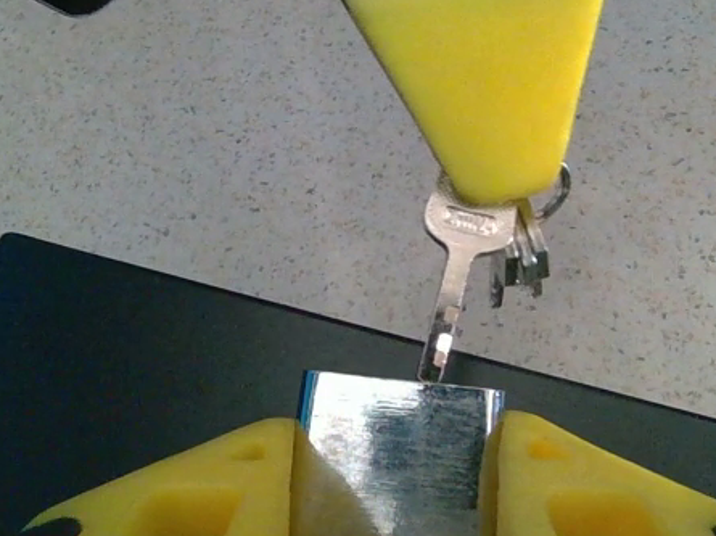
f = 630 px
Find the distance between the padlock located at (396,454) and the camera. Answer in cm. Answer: 8.6cm.
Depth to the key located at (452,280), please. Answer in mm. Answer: 96mm.
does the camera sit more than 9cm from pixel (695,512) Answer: No.
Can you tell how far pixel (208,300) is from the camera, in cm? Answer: 12.4cm.
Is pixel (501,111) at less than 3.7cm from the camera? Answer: No.
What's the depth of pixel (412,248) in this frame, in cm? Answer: 30.9cm.
